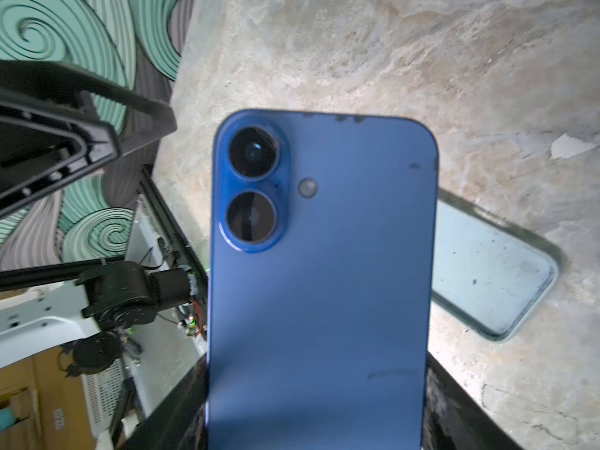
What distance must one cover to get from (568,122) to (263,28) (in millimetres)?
343

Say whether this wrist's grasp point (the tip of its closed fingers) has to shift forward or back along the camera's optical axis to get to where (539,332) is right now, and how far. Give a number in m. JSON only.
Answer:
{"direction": "forward", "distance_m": 0.076}

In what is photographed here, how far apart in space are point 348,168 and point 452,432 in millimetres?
81

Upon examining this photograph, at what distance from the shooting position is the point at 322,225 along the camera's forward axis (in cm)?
7.8

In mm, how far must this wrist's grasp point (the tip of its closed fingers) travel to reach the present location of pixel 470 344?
176

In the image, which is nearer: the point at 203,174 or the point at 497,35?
the point at 497,35

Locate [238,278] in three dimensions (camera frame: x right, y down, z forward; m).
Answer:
(-0.019, 0.016, 0.080)

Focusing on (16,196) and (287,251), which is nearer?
(287,251)

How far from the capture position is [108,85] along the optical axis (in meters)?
0.175

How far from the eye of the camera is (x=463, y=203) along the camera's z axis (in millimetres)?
197

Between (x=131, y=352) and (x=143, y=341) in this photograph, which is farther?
(x=131, y=352)

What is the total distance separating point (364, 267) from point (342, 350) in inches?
1.04

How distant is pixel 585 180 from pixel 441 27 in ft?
0.495

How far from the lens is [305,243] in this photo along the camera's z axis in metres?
0.079

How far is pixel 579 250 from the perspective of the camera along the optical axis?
0.510 ft

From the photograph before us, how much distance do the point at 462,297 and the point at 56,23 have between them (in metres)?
0.655

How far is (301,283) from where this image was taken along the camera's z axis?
8.0 centimetres

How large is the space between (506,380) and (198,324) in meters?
0.441

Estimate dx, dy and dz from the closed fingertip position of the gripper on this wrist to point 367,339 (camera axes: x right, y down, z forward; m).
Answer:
(0.017, -0.014, -0.014)

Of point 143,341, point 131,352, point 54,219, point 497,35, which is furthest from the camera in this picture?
point 131,352

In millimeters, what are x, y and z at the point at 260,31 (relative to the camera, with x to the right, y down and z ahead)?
(-52, -244, 341)

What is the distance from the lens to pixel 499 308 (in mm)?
185

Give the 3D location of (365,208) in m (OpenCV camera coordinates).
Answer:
(0.021, -0.005, 0.078)

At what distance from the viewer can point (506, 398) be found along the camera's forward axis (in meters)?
0.186

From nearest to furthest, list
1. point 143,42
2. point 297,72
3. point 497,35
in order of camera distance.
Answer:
point 497,35 < point 297,72 < point 143,42

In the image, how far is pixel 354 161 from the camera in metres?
0.077

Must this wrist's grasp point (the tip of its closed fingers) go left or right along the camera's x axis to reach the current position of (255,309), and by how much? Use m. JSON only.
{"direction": "left", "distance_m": 0.018}
